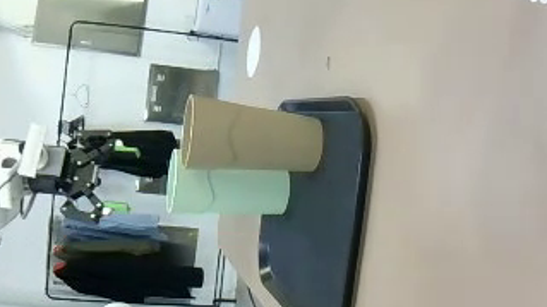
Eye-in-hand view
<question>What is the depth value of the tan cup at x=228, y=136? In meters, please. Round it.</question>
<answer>0.69 meters</answer>
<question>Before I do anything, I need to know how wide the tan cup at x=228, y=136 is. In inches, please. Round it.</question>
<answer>3 inches</answer>
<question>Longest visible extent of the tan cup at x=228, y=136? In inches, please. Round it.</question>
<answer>6 inches</answer>
